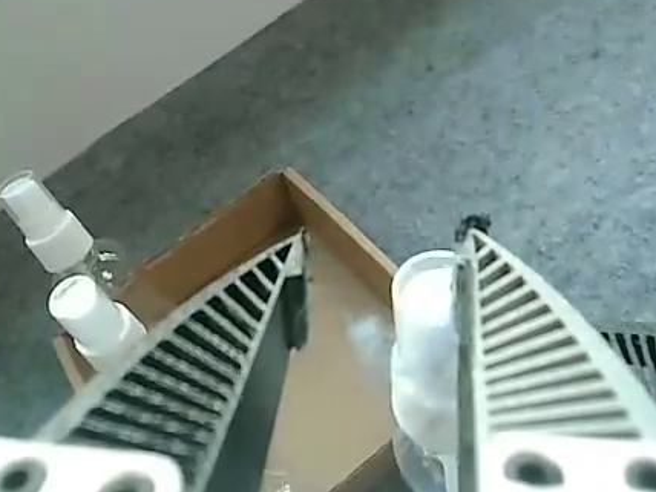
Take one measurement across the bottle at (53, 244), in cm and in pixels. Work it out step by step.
True span ≈ 2.2 cm
Edge pixels: (40, 262), (75, 219)
Span in pixels = √((75 − 40)² + (262 − 219)²) = 55 px
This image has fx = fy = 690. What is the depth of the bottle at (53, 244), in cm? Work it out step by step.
Distance from the camera = focal length × true span ÷ span in pixels = 690 × 2.2 ÷ 55 = 27.6 cm
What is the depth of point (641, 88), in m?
0.423
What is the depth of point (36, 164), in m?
0.484
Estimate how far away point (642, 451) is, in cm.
7.5
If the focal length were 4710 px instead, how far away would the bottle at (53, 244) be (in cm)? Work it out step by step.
Distance from the camera = focal length × true span ÷ span in pixels = 4710 × 2.2 ÷ 55 = 188.4 cm
